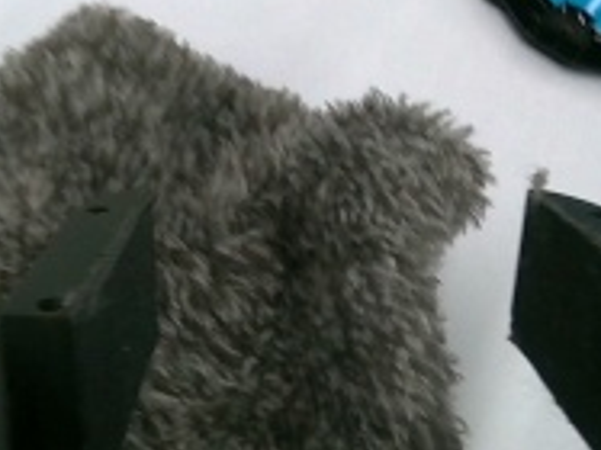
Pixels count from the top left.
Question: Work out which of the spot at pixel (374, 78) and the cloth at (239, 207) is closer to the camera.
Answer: cloth at (239, 207)

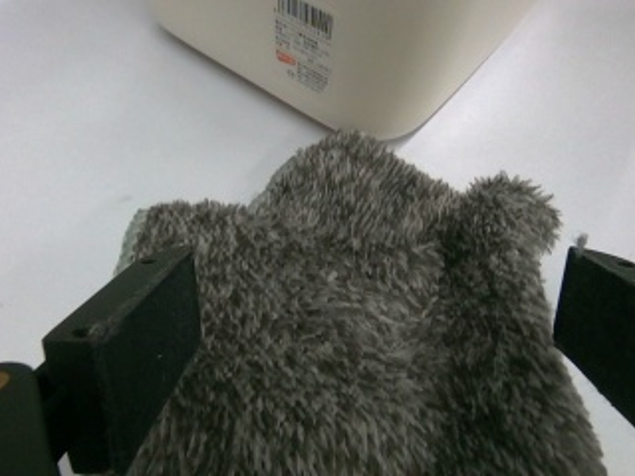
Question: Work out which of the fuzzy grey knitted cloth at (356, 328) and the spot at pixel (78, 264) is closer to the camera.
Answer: fuzzy grey knitted cloth at (356, 328)

